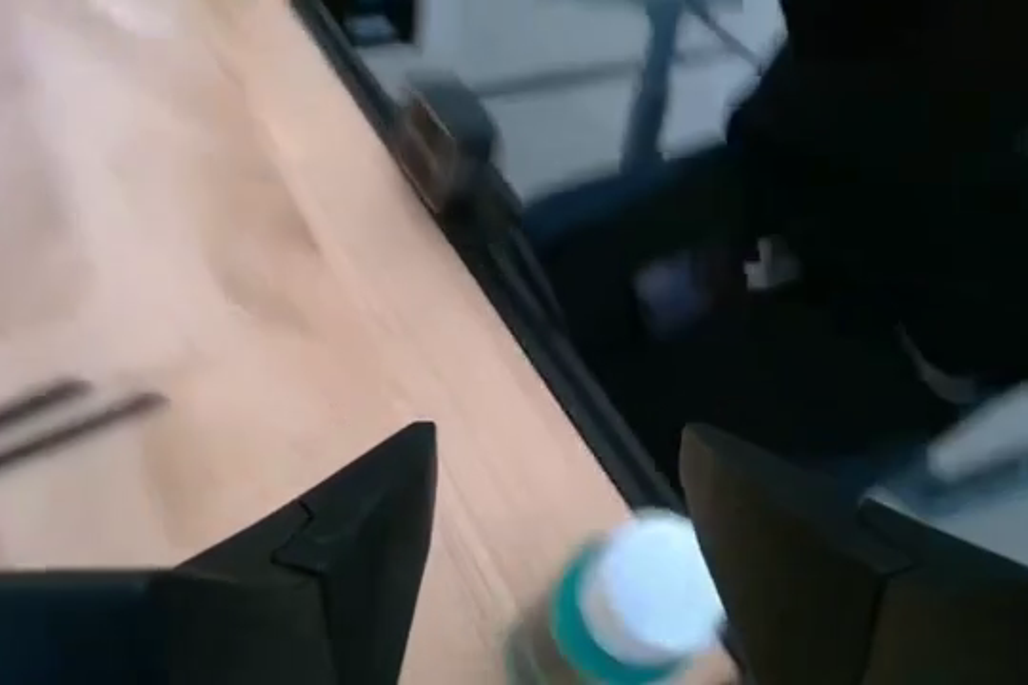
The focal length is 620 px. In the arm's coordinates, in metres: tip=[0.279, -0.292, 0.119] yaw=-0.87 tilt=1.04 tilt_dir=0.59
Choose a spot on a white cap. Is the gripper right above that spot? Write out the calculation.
White cap: pixel (627, 607)
Where the gripper would land: (469, 640)
Error right in the image ≈ 0.021 m
Error up in the image ≈ -0.016 m (as if seen from straight overhead; perspective puts the point's pixel above the landing spot)
Image right, in the arm's axes = (cos(yaw), sin(yaw)) = (cos(-0.87), sin(-0.87)) = (0.645, -0.764)
Image up, in the arm's axes = (-sin(yaw), cos(yaw)) = (0.764, 0.645)
Move = error right × image right + error up × image up = 0.021 × (0.645, -0.764) + (-0.016) × (0.764, 0.645) = (0.001, -0.026) m
New position = tip + move = (0.279, -0.292) + (0.001, -0.026) = (0.280, -0.318) m
Length of the move = √(0.001² + (-0.026)²) = 0.026 m
Lined up (within 0.02 m)? 0.026 ≥ 0.02, so no
